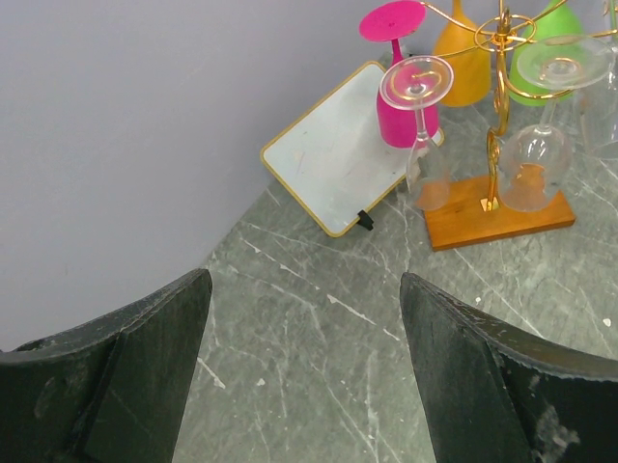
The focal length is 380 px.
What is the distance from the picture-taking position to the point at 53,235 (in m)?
0.54

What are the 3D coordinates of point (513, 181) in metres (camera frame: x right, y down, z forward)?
(0.229, -0.058, 0.419)

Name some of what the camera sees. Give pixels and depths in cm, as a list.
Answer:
- gold-framed pale panel (333, 159): 69.1 cm

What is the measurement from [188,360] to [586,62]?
0.37m

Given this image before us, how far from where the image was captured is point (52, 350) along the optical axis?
7.2 centimetres

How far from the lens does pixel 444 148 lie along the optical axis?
734 millimetres

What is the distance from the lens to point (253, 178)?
0.79 m

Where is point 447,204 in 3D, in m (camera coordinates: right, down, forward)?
(0.239, -0.050, 0.645)

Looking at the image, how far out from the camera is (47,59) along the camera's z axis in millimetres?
453

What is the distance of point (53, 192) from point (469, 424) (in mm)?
590

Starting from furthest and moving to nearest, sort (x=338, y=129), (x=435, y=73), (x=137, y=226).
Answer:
(x=338, y=129) → (x=137, y=226) → (x=435, y=73)

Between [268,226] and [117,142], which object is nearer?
[117,142]

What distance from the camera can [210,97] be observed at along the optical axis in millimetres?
637

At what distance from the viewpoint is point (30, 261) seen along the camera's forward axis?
0.53 m

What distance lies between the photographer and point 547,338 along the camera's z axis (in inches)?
20.10

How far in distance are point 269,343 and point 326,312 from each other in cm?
11.0

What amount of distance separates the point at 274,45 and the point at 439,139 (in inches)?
13.92

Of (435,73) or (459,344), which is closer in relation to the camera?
(459,344)
